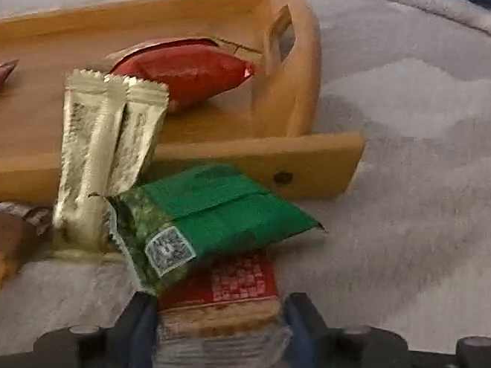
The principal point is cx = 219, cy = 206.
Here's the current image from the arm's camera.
Operator: Where in 3D space is the green packet, relative to the camera? Use the camera axes x right, y down, z forward and give the answer in inches.
Robot: [-0.4, 0.6, 6.5]
